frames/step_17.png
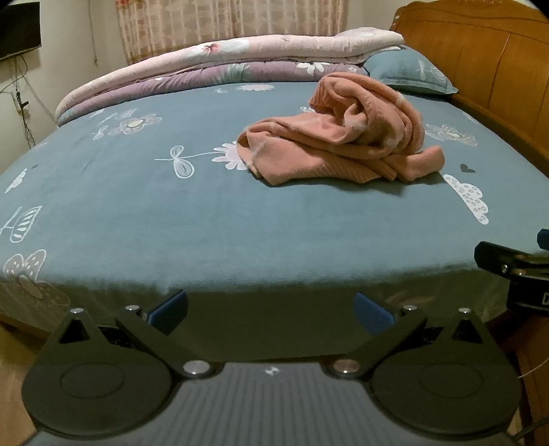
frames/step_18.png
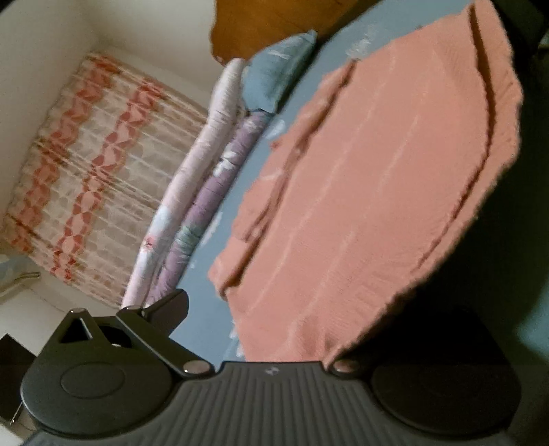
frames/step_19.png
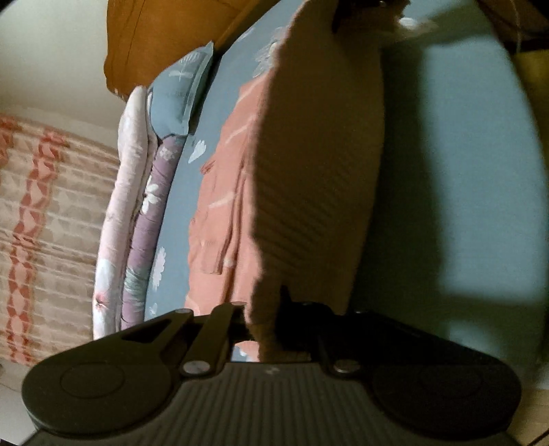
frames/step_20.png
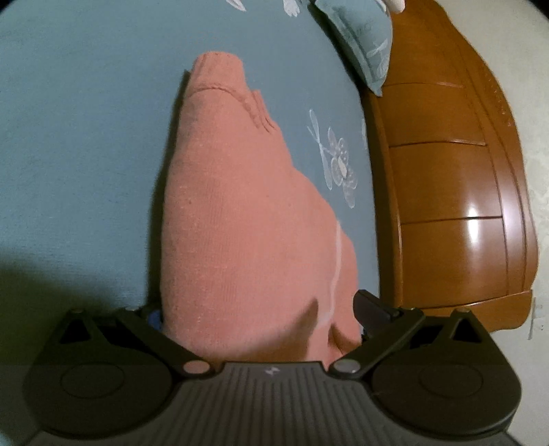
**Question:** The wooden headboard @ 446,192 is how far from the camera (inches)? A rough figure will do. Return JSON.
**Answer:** {"estimate_in": 25}

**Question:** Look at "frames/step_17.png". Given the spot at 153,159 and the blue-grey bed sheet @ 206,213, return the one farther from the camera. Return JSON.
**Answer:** {"estimate": "spot at 153,159"}

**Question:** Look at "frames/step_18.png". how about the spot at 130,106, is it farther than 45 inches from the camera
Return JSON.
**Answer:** {"estimate": true}

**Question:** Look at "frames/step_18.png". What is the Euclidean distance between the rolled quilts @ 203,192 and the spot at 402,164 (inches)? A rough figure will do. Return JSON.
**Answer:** {"estimate_in": 35}

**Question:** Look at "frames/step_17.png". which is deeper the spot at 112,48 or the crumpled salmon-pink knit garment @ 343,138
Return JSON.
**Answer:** {"estimate": "spot at 112,48"}

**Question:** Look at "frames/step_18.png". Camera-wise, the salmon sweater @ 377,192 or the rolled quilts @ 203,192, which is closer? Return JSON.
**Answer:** {"estimate": "salmon sweater"}

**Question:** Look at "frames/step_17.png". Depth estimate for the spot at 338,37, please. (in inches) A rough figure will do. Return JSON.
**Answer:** {"estimate_in": 34}

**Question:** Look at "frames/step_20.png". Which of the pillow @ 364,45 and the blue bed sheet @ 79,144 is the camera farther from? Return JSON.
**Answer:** {"estimate": "pillow"}

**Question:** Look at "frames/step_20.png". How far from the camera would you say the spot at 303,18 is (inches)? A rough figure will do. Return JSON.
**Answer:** {"estimate_in": 16}

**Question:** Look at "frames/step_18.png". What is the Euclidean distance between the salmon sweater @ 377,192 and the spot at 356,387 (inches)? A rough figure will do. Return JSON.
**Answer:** {"estimate_in": 7}

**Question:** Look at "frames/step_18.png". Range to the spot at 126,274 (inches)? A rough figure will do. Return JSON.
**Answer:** {"estimate_in": 91}

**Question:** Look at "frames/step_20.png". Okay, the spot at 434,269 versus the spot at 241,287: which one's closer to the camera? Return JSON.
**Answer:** {"estimate": "spot at 241,287"}

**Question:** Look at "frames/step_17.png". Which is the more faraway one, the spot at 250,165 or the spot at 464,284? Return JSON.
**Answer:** {"estimate": "spot at 250,165"}

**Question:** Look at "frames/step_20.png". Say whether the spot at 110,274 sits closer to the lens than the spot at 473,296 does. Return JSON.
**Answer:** {"estimate": true}

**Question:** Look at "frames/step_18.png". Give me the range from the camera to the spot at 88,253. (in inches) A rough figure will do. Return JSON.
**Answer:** {"estimate_in": 85}

